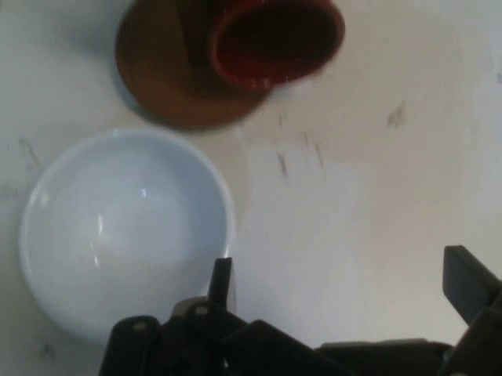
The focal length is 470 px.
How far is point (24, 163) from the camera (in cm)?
40.2
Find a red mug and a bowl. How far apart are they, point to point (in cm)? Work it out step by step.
Red mug: pixel (274, 38), depth ≈ 38.8 cm
Bowl: pixel (118, 226), depth ≈ 37.5 cm
Offset across the image ≈ 19.6 cm
Depth offset = 38.8 - 37.5 = 1.3 cm
Straight-line distance = √(offset across the image² + depth offset²) = √(19.6² + 1.3²) = 19.6 cm
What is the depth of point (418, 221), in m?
0.401
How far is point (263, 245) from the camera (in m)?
0.391
